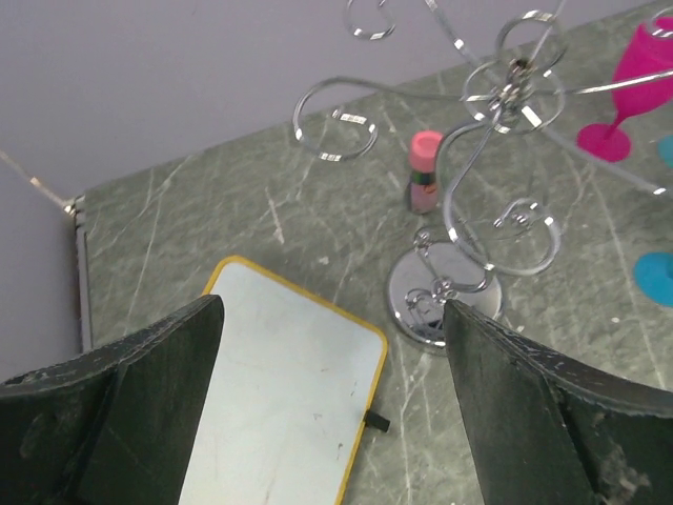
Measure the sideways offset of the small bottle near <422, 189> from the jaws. Estimate: 10.5 centimetres to the right.
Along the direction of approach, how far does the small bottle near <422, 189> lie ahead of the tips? 32.3 centimetres more.
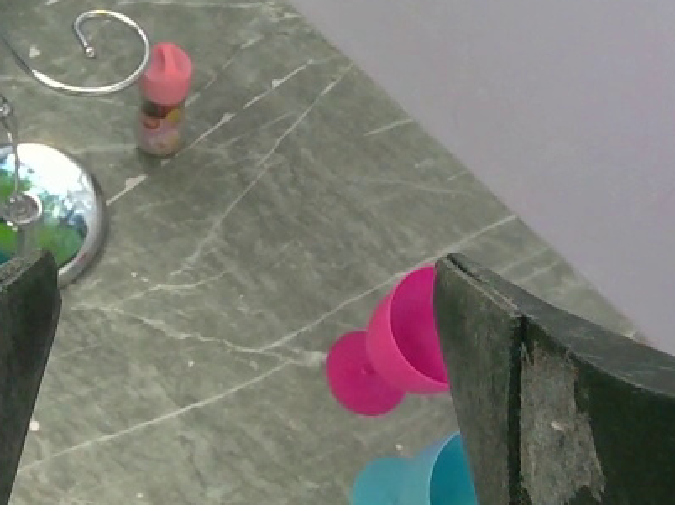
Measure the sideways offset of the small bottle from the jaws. Estimate: 8.2 centimetres to the left.
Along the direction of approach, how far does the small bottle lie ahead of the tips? 32.4 centimetres more.
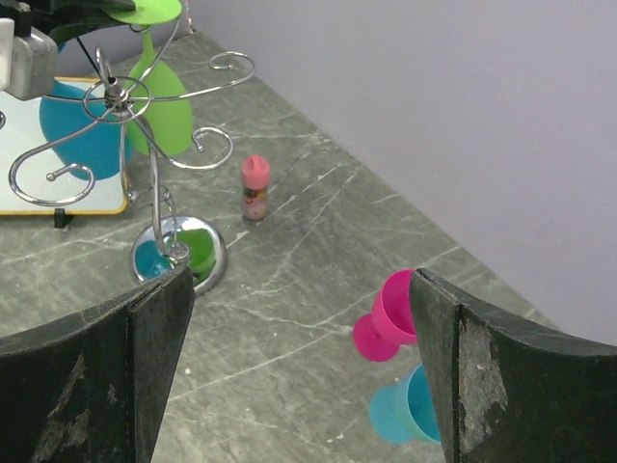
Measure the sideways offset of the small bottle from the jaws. Estimate: 8.5 centimetres to the left.
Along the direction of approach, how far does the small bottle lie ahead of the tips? 33.8 centimetres more.
